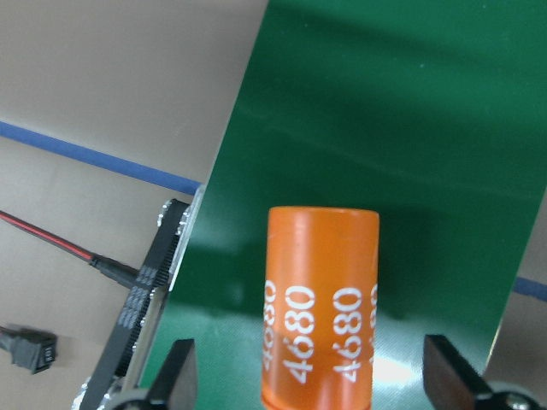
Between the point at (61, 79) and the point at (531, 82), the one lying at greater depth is the point at (61, 79).
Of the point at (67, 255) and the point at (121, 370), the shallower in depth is the point at (121, 370).
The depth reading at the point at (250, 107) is 19.2 cm.
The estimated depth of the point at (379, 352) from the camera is 18.2 cm.
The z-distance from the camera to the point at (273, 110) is 19.0 cm.
